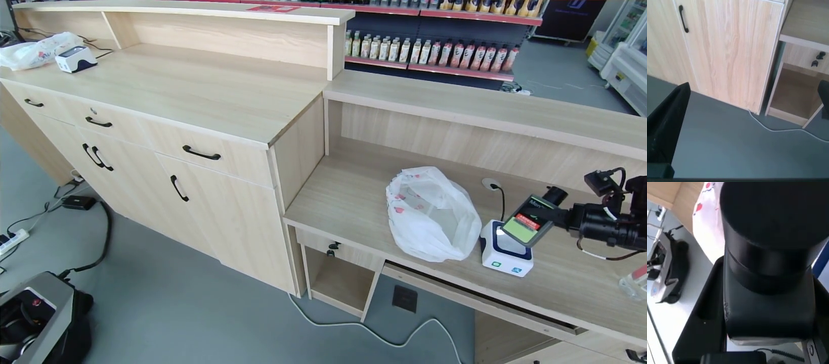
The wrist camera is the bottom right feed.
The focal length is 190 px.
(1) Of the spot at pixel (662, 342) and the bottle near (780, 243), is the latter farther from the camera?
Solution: no
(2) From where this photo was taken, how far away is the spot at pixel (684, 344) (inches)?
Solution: 2.8 in
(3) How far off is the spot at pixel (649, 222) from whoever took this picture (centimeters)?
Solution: 237.1 cm
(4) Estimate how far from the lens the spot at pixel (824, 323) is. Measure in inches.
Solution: 3.1 in
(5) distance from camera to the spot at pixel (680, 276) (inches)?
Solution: 67.2 in
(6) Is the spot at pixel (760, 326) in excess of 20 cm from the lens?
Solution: no
